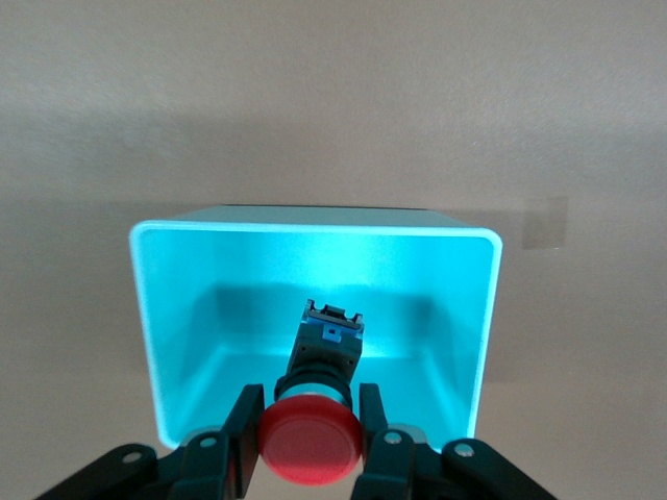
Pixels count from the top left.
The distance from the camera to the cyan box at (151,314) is 16.5 cm.
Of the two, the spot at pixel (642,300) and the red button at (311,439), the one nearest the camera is the red button at (311,439).
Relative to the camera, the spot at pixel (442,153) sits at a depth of 21.0 cm.
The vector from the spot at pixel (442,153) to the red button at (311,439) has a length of 15.1 cm.
